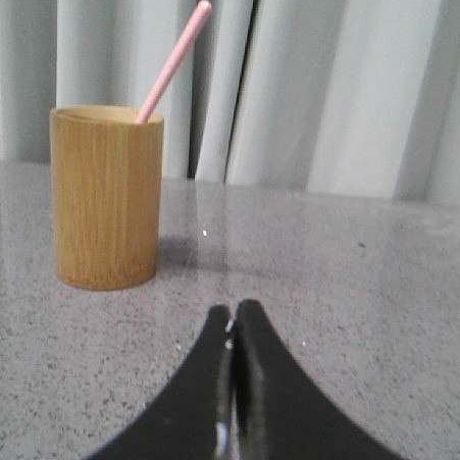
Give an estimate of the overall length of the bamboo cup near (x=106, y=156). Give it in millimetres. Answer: 147 millimetres
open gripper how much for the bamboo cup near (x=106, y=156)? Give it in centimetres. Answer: 7.5 centimetres
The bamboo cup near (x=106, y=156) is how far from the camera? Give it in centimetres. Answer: 33.9 centimetres
